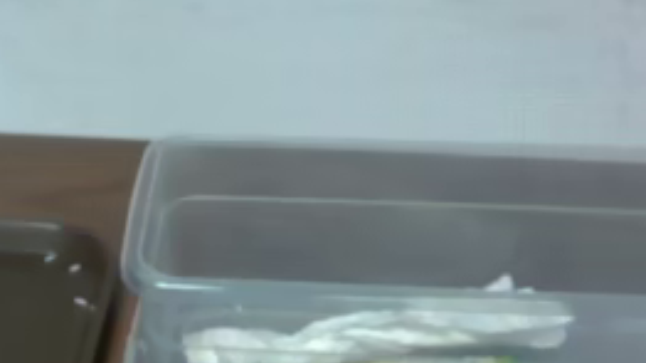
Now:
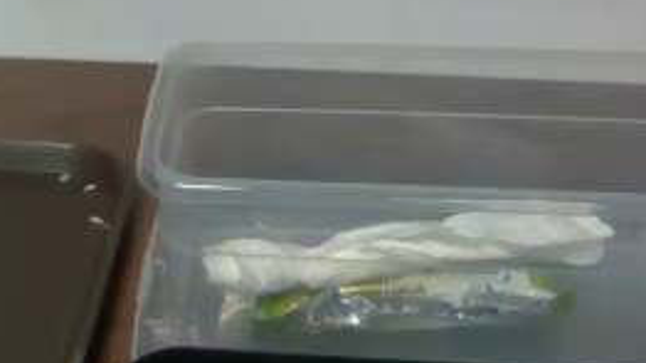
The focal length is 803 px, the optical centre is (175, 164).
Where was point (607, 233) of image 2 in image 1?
[568, 318]
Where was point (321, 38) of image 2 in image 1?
[299, 117]
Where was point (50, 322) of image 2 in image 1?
out of view
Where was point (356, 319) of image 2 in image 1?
out of view
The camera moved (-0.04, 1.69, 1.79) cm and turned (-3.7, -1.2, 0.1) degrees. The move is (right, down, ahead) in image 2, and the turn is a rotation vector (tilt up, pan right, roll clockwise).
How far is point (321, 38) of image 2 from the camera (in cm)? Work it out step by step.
In image 1: (299, 117)
Lens distortion: small
Corrected for the turn = (299, 117) rotated by (3.7, 1.2, -0.1) degrees = (317, 64)
Shift in y = 64 - 38 = 26 px
Pixels from centre = 64 - 164 = -100 px
Depth = (focal length × move down - pixels from centre × move ahead) / shift = (803 × 1.69 - (-100) × 1.79) / 26 = (1357.07 - (-179)) / 26 = 1536.07 / 26 = 59.1 cm
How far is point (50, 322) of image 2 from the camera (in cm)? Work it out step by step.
In image 1: out of view, so can't triangulate
Depth ≈ 36.1 cm
